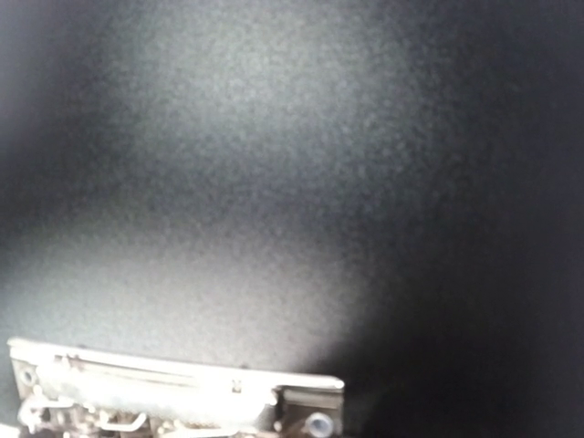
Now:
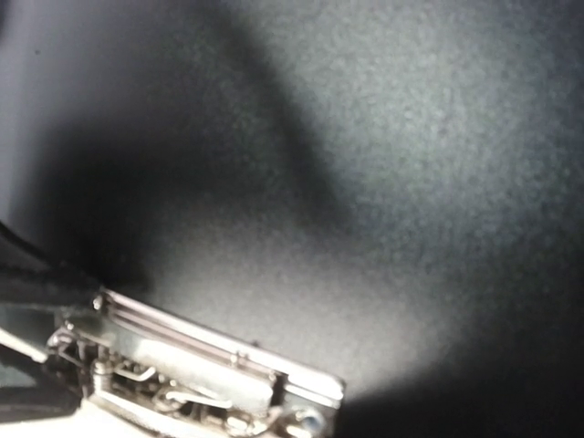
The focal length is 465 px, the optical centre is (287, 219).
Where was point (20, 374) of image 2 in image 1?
out of view
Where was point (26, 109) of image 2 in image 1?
out of view
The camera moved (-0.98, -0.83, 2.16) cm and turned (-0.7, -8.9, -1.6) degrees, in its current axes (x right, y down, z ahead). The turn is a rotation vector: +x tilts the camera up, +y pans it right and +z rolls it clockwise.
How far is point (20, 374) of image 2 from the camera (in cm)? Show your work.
Match in image 1: out of view, so can't triangulate
Depth ≈ 12.5 cm
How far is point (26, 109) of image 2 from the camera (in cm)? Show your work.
Match in image 1: out of view, so can't triangulate
Depth ≈ 13.6 cm
